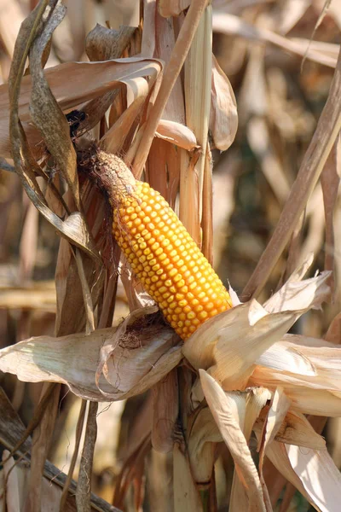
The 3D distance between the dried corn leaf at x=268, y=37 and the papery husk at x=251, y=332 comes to 46.9 centimetres.
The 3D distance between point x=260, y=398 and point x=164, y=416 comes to 12.2 centimetres.
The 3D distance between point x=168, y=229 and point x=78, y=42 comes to 37.8 centimetres.
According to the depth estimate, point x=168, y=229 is 77.2 centimetres from the camera.
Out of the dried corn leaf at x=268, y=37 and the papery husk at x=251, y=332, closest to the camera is the papery husk.
